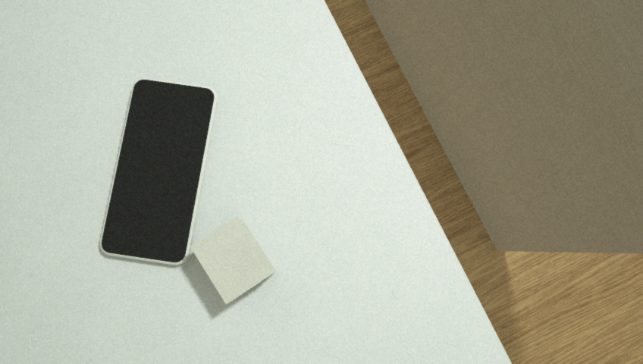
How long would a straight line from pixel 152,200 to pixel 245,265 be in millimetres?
102

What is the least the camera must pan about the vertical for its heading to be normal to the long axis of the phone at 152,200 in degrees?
82

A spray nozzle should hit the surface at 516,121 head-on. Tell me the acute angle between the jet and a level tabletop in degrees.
0

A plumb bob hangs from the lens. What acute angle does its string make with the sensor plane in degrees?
82

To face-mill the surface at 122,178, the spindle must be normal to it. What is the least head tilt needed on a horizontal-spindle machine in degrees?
90

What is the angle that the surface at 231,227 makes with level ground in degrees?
0

